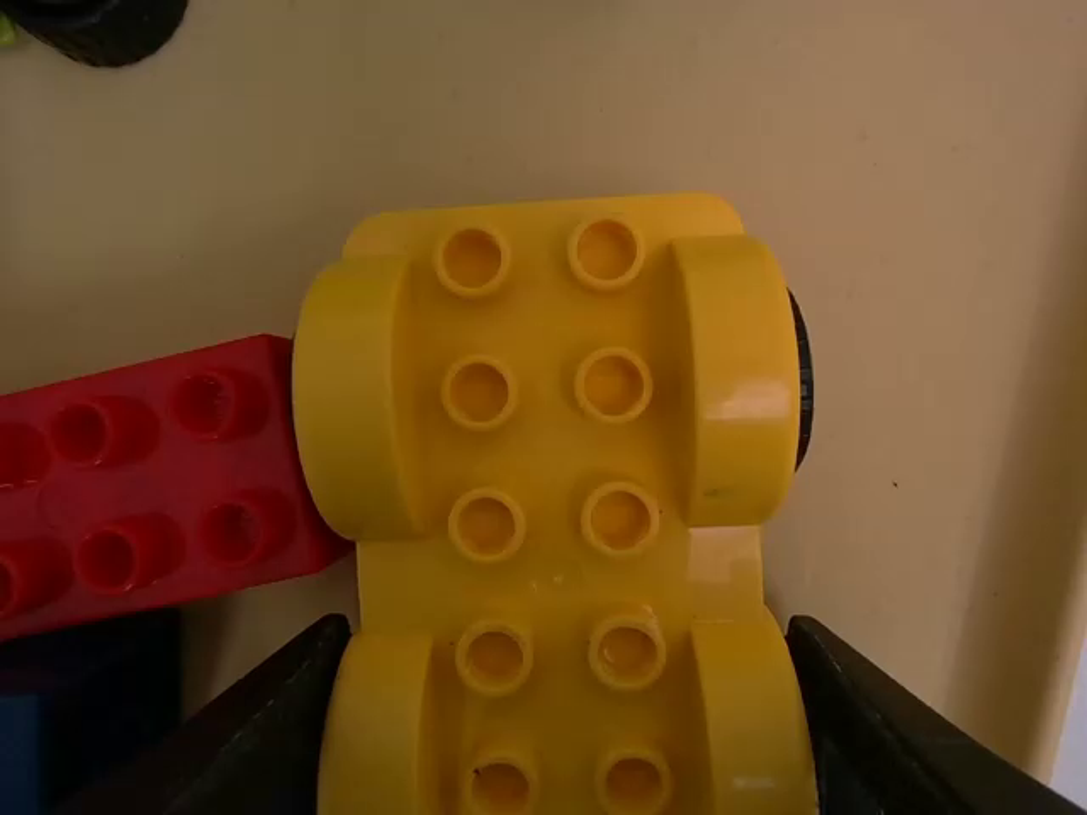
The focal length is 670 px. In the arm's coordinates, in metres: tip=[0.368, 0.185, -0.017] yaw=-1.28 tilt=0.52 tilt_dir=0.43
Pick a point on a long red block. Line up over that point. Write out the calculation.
Long red block: at (155, 477)
Going straight down, the gripper lands at: (561, 654)
Offset right in the image ≈ -0.051 m
Offset up in the image ≈ 0.026 m
Image right, in the arm's axes = (cos(yaw), sin(yaw)) = (cos(-1.28), sin(-1.28)) = (0.287, -0.958)
Image up, in the arm's axes = (-sin(yaw), cos(yaw)) = (0.958, 0.287)
Move = offset right × image right + offset up × image up = -0.051 × (0.287, -0.958) + 0.026 × (0.958, 0.287) = (0.010, 0.056) m
Goal = tip + move = (0.368, 0.185) + (0.010, 0.056) = (0.378, 0.241) m
Distance to move = √(0.010² + 0.056²) = 0.057 m
Lined up before moving (within 0.02 m)? 0.057 ≥ 0.02, so no
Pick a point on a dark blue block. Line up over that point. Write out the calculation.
Dark blue block: at (94, 715)
Going straight down, the gripper lands at: (561, 654)
Offset right in the image ≈ -0.058 m
Offset up in the image ≈ -0.005 m
Image right, in the arm's axes = (cos(yaw), sin(yaw)) = (cos(-1.28), sin(-1.28)) = (0.287, -0.958)
Image up, in the arm's axes = (-sin(yaw), cos(yaw)) = (0.958, 0.287)
Move = offset right × image right + offset up × image up = -0.058 × (0.287, -0.958) + (-0.005) × (0.958, 0.287) = (-0.021, 0.054) m
Goal = tip + move = (0.368, 0.185) + (-0.021, 0.054) = (0.347, 0.239) m
Distance to move = √((-0.021)² + 0.054²) = 0.058 m
Lined up before moving (within 0.02 m)? 0.058 ≥ 0.02, so no
